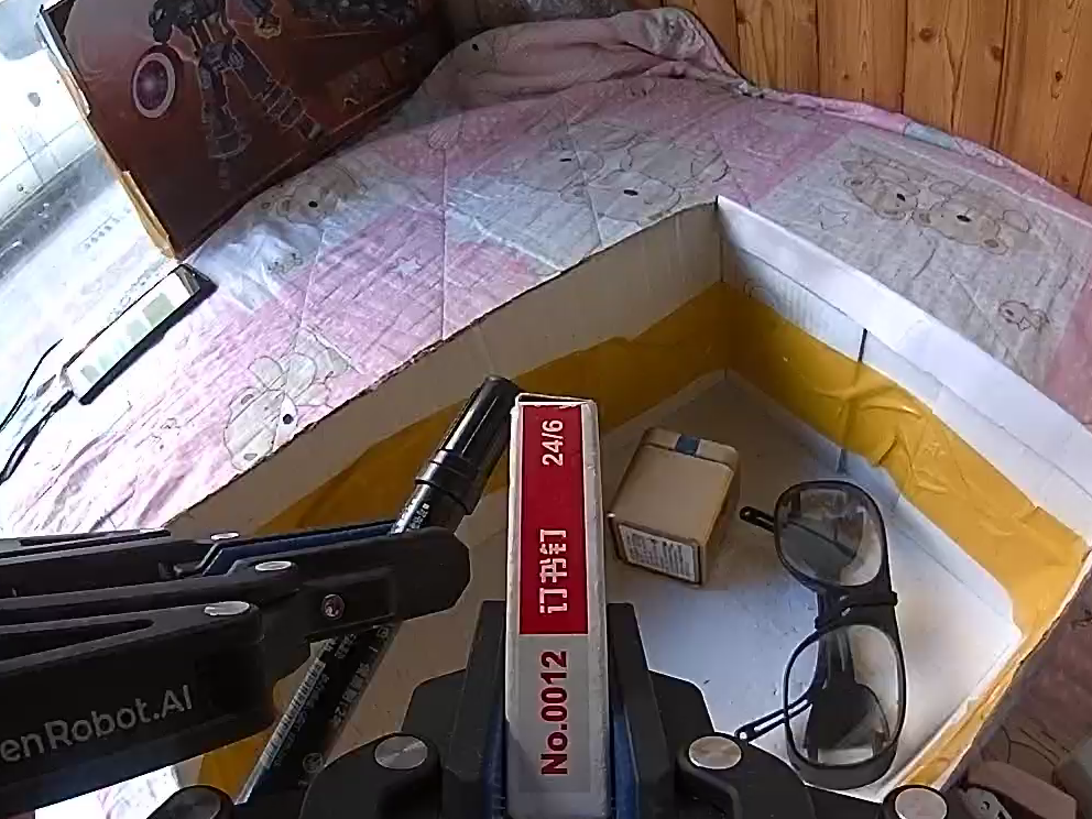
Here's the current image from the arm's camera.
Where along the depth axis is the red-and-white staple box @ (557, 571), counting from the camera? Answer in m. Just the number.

0.099

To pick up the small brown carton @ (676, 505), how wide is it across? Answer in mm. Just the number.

47

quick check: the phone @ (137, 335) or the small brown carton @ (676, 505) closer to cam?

small brown carton

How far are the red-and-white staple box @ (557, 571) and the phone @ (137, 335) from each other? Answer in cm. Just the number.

62.8

